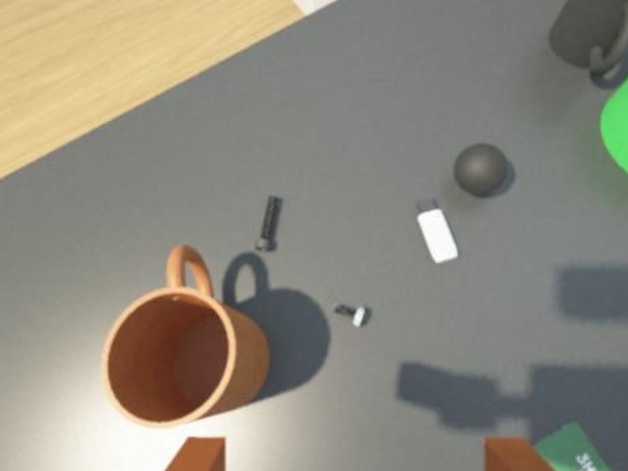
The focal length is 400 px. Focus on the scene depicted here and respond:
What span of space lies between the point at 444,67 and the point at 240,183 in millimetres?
214

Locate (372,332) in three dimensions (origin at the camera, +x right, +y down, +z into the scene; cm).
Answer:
(4.3, 7.1, 29.1)

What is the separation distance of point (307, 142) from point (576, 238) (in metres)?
0.229

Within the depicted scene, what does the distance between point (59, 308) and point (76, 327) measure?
0.076 feet

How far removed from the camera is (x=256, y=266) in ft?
1.038

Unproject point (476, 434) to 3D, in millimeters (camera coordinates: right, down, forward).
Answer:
(107, 132, 263)

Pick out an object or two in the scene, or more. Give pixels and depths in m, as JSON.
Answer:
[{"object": "ball", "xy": [481, 169], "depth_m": 0.285}, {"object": "mug", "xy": [181, 353], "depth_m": 0.296}, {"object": "bolt", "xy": [350, 313], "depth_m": 0.288}, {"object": "plug", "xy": [436, 232], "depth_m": 0.301}]

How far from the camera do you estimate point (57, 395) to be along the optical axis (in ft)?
0.980

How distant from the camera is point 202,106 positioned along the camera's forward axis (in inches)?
14.68

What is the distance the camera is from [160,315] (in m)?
0.250

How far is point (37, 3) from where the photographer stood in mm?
1651

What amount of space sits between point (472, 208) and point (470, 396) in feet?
0.458

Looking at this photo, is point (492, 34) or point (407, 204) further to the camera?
point (492, 34)

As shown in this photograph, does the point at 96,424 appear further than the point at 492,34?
No

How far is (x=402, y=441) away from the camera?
26.6cm

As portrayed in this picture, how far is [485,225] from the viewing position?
12.17 inches

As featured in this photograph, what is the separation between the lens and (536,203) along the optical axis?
31.1 cm

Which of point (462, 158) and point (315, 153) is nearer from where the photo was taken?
point (462, 158)
